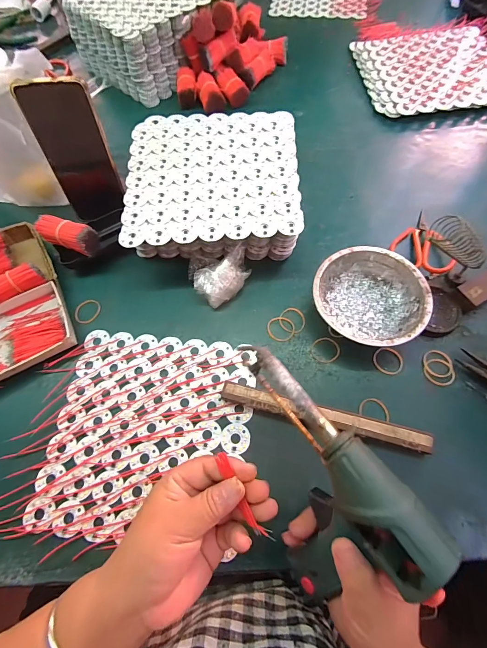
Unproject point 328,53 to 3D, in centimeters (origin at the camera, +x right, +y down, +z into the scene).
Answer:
(16.9, -54.0, 61.9)

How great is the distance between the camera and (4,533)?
0.29 meters

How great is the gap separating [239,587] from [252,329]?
26.0 centimetres

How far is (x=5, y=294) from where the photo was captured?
379mm

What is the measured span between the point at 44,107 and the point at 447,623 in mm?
1224

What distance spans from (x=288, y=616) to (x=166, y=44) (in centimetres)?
78.4

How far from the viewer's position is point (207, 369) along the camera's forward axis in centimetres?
36.0

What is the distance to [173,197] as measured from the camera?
1.250 ft

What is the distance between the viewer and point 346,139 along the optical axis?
509 millimetres

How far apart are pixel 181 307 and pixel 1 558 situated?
11.92 inches

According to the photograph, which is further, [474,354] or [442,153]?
[442,153]

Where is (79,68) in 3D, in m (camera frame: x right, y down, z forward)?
(-0.333, -0.518, 0.630)

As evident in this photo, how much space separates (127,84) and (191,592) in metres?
0.73

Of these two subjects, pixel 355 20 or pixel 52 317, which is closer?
pixel 52 317

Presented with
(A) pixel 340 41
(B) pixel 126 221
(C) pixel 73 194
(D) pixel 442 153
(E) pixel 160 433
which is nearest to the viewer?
(E) pixel 160 433

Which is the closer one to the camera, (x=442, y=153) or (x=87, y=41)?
(x=442, y=153)

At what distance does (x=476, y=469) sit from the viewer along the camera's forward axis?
0.31 m

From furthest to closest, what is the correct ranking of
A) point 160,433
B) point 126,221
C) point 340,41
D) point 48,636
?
point 340,41 > point 126,221 > point 160,433 > point 48,636

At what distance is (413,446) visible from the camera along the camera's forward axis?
30.5 cm

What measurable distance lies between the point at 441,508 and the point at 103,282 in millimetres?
462

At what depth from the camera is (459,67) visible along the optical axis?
1.784ft

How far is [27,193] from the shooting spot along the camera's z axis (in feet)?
1.45

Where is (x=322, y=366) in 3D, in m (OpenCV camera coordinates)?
(0.092, 0.050, 0.358)
